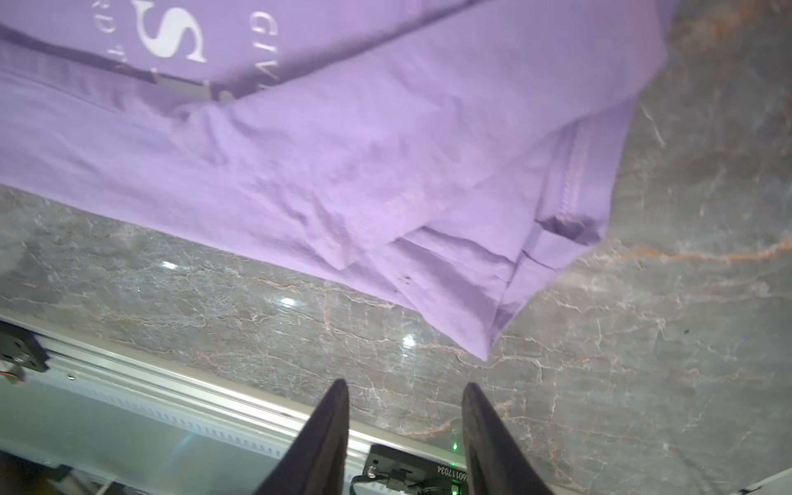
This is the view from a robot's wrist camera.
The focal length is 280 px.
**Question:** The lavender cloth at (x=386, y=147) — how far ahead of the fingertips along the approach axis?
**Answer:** 83 mm

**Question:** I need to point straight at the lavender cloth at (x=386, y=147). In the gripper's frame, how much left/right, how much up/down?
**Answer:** Left: 9 mm / up: 65 mm

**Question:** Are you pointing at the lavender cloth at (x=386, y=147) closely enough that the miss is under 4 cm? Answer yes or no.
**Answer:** No

